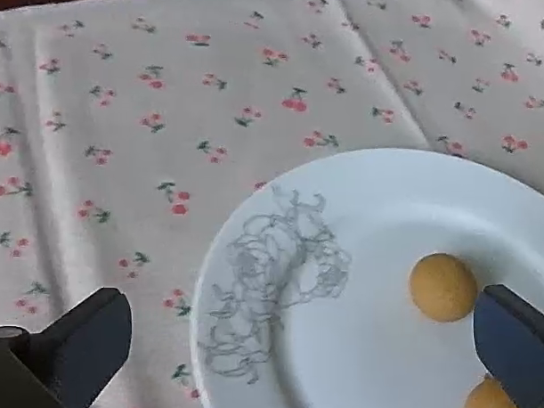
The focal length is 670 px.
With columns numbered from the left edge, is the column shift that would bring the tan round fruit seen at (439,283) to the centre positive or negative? negative
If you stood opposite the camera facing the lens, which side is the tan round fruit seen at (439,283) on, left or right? left
